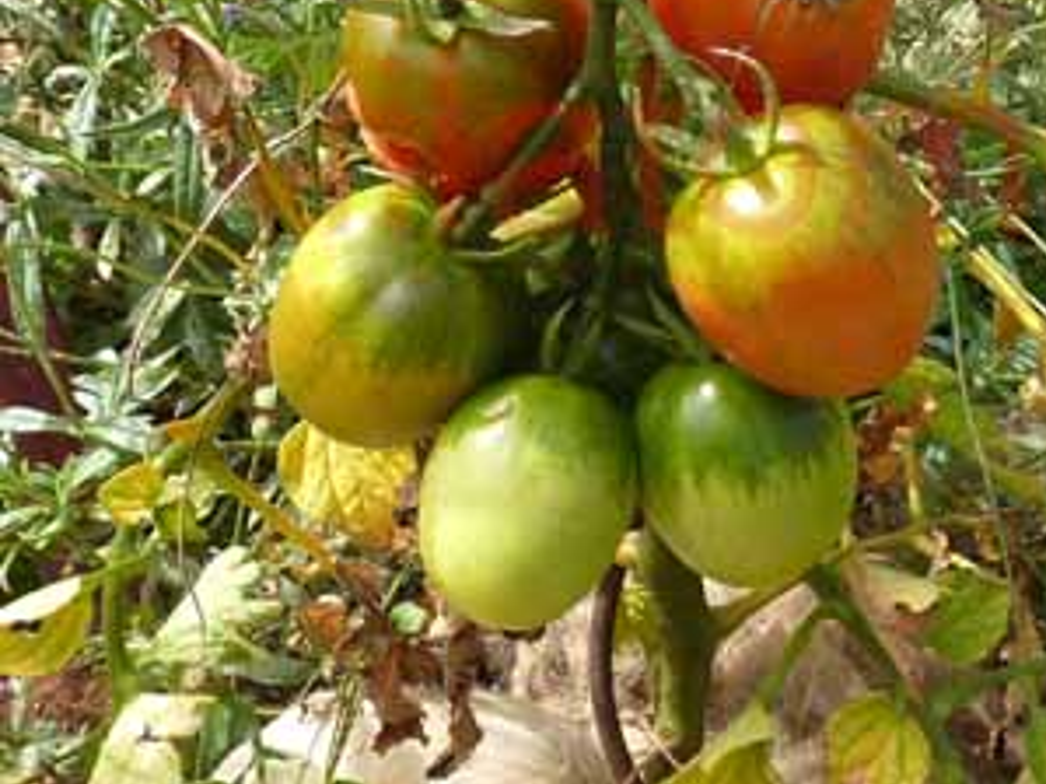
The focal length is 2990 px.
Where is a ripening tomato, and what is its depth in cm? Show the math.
Position in the image: (809, 260)
Edges: (788, 106), (827, 393)
Span in pixels = √((827 − 788)² + (393 − 106)²) = 290 px
Real span ≈ 5.7 cm
Distance from the camera = focal length × real span / span in pixels = 2990 × 5.7 / 290 = 58.8 cm
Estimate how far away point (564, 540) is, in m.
0.610
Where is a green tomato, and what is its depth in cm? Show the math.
Position in the image: (526, 498)
Edges: (477, 621), (575, 386)
Span in pixels = √((575 − 477)² + (621 − 386)²) = 255 px
Real span ≈ 5.2 cm
Distance from the camera = focal length × real span / span in pixels = 2990 × 5.2 / 255 = 61.0 cm
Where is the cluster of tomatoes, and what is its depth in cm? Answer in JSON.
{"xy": [732, 267], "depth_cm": 58.6}
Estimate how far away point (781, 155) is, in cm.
58.9
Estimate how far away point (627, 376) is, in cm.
65.1
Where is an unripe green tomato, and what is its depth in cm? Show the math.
Position in the image: (383, 323)
Edges: (379, 446), (390, 187)
Span in pixels = √((390 − 379)² + (446 − 187)²) = 259 px
Real span ≈ 5.4 cm
Distance from the camera = focal length × real span / span in pixels = 2990 × 5.4 / 259 = 62.3 cm
